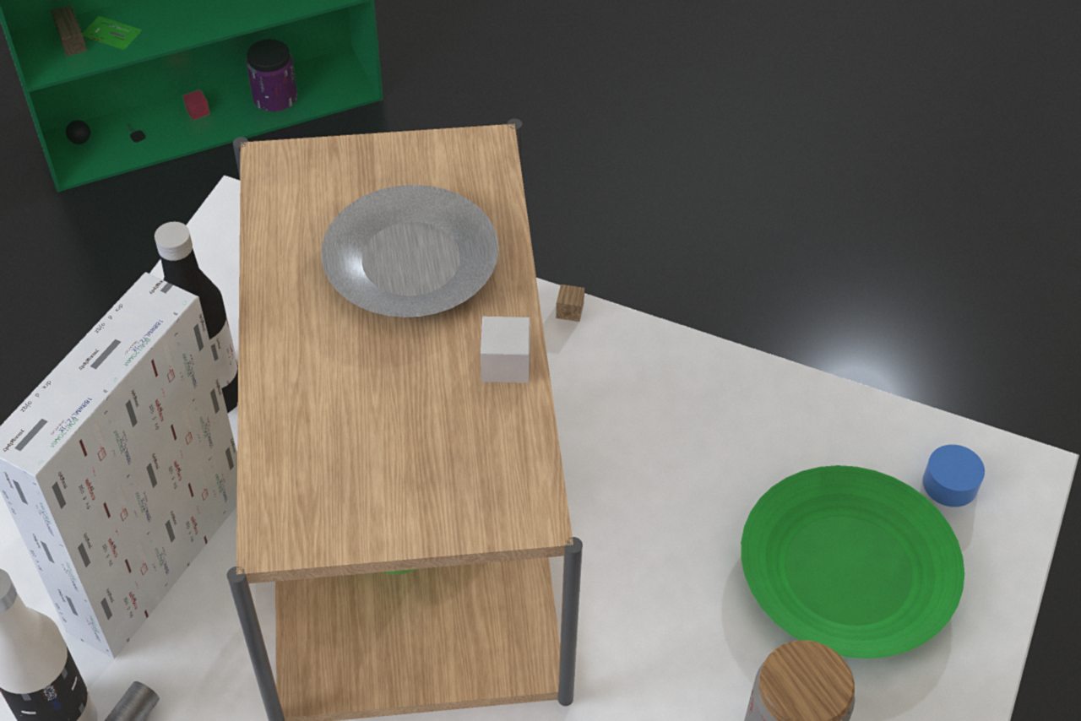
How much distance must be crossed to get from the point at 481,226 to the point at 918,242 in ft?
5.075

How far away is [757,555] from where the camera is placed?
143.9cm

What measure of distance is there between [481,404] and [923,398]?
4.693 feet

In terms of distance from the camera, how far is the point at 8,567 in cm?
144.3

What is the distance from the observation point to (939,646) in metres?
1.404

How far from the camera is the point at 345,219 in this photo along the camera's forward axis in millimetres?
1345

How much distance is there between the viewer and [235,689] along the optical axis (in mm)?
1372

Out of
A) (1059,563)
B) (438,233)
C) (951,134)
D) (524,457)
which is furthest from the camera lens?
(951,134)

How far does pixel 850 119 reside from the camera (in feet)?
9.530

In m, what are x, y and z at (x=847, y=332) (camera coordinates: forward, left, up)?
(2.599, -0.501, 0.046)

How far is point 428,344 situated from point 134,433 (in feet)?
0.798

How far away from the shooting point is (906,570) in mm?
1447

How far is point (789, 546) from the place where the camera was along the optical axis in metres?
1.461

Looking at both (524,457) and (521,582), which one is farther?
(521,582)

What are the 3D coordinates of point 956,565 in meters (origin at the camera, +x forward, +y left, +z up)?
(1.429, -0.373, -0.184)

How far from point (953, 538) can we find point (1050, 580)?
0.962m

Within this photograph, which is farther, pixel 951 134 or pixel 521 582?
pixel 951 134

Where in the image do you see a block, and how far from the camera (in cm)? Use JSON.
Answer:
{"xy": [505, 349], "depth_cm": 123.2}
